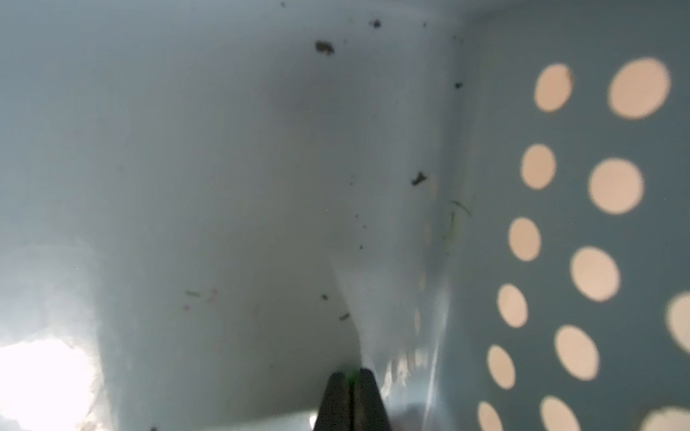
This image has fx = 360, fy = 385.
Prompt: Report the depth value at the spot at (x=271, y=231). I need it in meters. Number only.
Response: 0.085

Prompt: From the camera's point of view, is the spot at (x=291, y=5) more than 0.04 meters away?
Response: yep

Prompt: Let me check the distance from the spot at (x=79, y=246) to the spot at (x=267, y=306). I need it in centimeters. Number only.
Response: 4.1

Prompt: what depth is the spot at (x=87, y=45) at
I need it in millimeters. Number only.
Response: 64

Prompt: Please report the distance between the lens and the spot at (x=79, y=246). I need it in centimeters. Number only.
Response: 7.1

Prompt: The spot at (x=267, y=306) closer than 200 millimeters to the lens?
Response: yep

